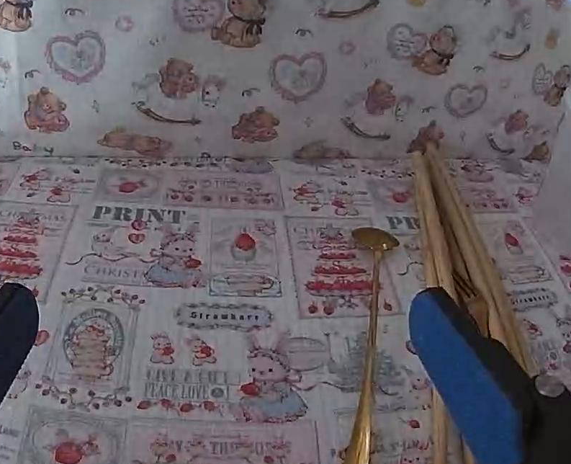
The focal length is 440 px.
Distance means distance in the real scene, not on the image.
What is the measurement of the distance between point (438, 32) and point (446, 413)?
0.220 m

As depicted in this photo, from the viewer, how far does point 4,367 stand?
0.264 ft

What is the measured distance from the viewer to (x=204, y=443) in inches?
6.19

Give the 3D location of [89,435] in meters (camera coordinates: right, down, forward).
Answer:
(-0.072, 0.083, 0.149)

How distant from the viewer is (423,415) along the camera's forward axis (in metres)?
0.178

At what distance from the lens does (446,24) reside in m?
0.249

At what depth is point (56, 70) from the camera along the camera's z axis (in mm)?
218

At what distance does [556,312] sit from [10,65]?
0.357 metres

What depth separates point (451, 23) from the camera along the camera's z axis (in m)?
0.248

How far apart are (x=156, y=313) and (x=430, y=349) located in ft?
0.442

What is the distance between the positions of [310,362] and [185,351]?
0.180ft

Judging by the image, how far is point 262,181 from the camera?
281mm

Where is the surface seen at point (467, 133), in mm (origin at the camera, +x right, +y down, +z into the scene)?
(144, -71, 319)

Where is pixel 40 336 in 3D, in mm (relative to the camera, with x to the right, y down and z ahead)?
(-108, 52, 175)

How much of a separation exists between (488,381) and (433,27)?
238 millimetres

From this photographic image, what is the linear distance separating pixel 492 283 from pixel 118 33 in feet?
0.812

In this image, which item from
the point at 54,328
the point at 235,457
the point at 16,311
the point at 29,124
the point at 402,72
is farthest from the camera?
the point at 402,72

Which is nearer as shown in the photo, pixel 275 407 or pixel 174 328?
pixel 275 407

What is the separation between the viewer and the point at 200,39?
225 millimetres

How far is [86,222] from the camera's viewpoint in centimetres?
23.2

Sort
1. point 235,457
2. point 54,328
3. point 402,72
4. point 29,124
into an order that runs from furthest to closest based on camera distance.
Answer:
point 402,72 > point 29,124 > point 54,328 > point 235,457

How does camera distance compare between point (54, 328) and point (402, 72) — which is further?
point (402, 72)

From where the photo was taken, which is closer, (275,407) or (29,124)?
(275,407)
